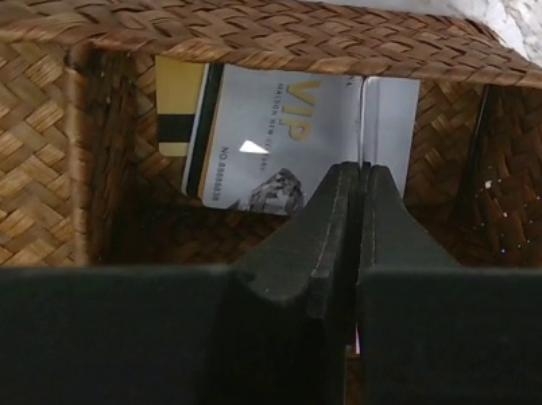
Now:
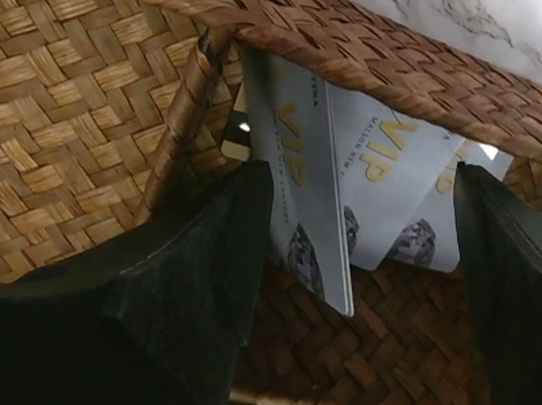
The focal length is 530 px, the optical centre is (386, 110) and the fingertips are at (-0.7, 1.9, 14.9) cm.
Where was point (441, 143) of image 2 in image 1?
[346, 89]
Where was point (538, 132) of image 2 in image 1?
[393, 51]
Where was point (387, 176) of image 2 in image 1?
[308, 132]
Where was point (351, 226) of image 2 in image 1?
[293, 185]
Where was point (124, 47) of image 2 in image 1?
[42, 88]
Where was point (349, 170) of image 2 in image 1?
[274, 135]
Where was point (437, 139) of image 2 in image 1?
[341, 87]
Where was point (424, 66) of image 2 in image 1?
[287, 26]
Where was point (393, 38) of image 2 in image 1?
[261, 11]
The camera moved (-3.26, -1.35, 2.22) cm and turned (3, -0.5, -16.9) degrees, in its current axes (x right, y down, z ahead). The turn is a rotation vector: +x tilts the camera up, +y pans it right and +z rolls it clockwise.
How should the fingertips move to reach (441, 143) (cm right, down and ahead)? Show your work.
Match in image 1: (346, 89)
Lens distortion: small
Without the rotation = (346, 89) rotated by (-3, 0.5, 16.9) degrees = (354, 106)
Disparity in x = 354 - 441 = -87 px
Pixels from centre = 354 - 386 = -32 px
Depth = (focal length * move right - pixels from centre * move ahead) / disparity = (530 * (-3.26) - (-32) * 2.22) / (-87) = (-1727.8 - (-71.04)) / (-87) = -1656.76 / (-87) = 19.0 cm
Right of the camera = (x - centre x) * depth / focal length = (441 - 386) * 19.0 / 530 = 2.0 cm
Down from the camera = (y - centre y) * depth / focal length = (143 - 110) * 19.0 / 530 = 1.2 cm
From the fingertips = (right, down, depth) - fingertips = (2.0, 1.2, 19.0) - (-0.7, 1.9, 14.9) = (2.7, -0.7, 4.1) cm
Would the fingertips close on that exact spot? no
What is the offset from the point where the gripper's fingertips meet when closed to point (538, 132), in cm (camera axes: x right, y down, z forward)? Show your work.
Match in image 1: (393, 51)
Lens distortion: small
Without the rotation = (393, 51) rotated by (-3, 0.5, 16.9) degrees = (410, 84)
Disparity in x = 410 - 538 = -128 px
Pixels from centre = 410 - 386 = 24 px
Depth = (focal length * move right - pixels from centre * move ahead) / disparity = (530 * (-3.26) - 24 * 2.22) / (-128) = (-1727.8 - 53.28) / (-128) = -1781.08 / (-128) = 13.9 cm
Right of the camera = (x - centre x) * depth / focal length = (538 - 386) * 13.9 / 530 = 4.0 cm
Down from the camera = (y - centre y) * depth / focal length = (132 - 110) * 13.9 / 530 = 0.6 cm
From the fingertips = (right, down, depth) - fingertips = (4.0, 0.6, 13.9) - (-0.7, 1.9, 14.9) = (4.7, -1.3, -1.0) cm
Would the fingertips close on that exact spot? maybe
